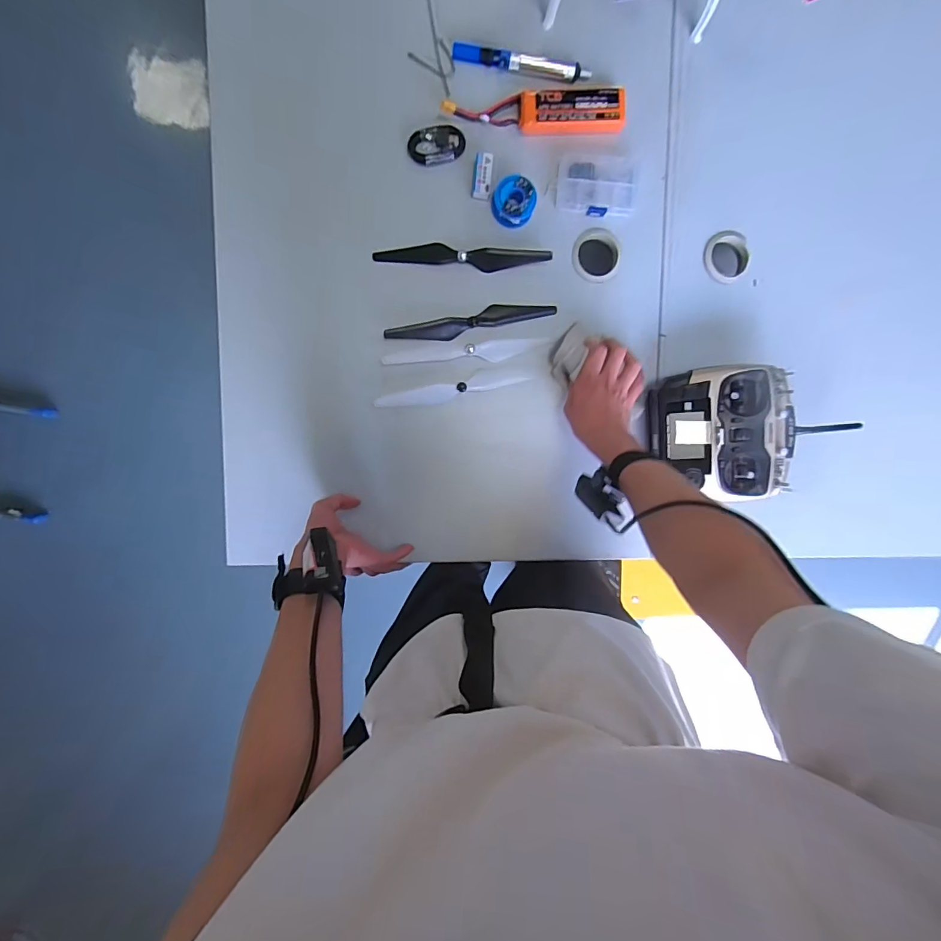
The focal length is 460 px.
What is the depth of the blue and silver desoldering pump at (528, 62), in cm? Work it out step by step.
Endpoints: (450, 50), (590, 76)
Physical size ≈ 18.3 cm
Size in the image = √((590 - 450)² + (76 - 50)²) = 142 px
Depth = focal length · physical size / size in the image = 460 · 18.3 / 142 = 59.3 cm
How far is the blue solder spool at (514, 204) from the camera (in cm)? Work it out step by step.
Endpoints: (514, 174), (514, 229)
Physical size ≈ 7.2 cm
Size in the image = 229 - 174 = 55 px
Depth = focal length · physical size / size in the image = 460 · 7.2 / 55 = 60.2 cm
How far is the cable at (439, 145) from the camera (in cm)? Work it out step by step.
Endpoints: (406, 145), (465, 145)
Physical size ≈ 7.7 cm
Size in the image = 465 - 406 = 59 px
Depth = focal length · physical size / size in the image = 460 · 7.7 / 59 = 60.0 cm
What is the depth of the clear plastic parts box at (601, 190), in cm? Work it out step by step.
Endpoints: (556, 187), (635, 187)
Physical size ≈ 10.7 cm
Size in the image = 635 - 556 = 79 px
Depth = focal length · physical size / size in the image = 460 · 10.7 / 79 = 62.3 cm
